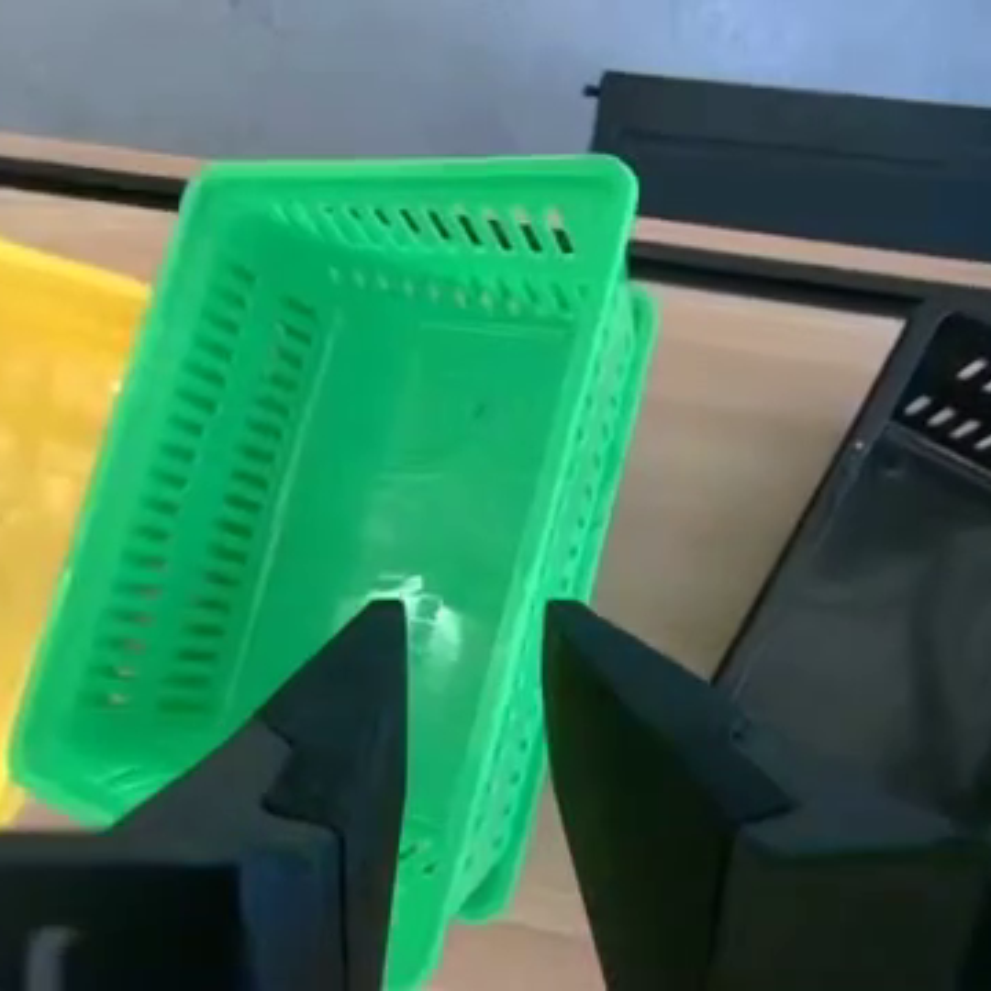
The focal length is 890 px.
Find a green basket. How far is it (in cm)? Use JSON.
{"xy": [375, 472], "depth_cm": 26.8}
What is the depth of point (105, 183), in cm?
33.5
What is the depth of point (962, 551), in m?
0.265
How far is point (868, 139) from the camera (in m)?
0.680
